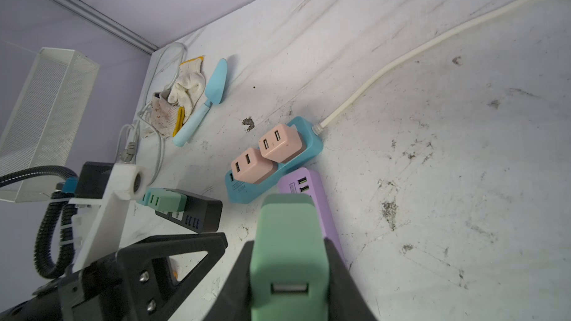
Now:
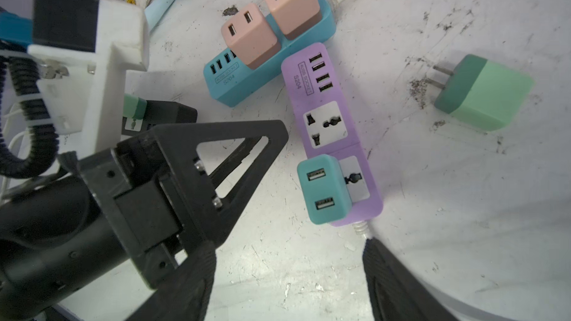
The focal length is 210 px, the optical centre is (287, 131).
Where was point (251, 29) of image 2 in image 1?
[250, 168]
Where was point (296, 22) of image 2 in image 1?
[284, 156]
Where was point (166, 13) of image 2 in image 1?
[204, 117]
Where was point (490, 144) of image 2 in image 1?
[452, 277]
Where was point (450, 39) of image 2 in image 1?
[414, 168]
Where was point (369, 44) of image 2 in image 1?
[349, 163]
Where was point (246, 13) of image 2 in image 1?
[247, 155]
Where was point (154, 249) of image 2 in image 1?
out of view
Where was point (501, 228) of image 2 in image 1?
out of view
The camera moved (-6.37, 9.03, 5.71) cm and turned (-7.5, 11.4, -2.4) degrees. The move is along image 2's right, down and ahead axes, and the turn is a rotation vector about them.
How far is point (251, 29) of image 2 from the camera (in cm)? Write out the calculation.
In image 1: (250, 168)
Lens distortion: small, but non-square pixels can throw off triangulation
Estimated depth ≈ 18.3 cm
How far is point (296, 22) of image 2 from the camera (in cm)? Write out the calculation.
In image 1: (284, 156)
Lens distortion: small, but non-square pixels can throw off triangulation
Estimated depth ≈ 20.0 cm
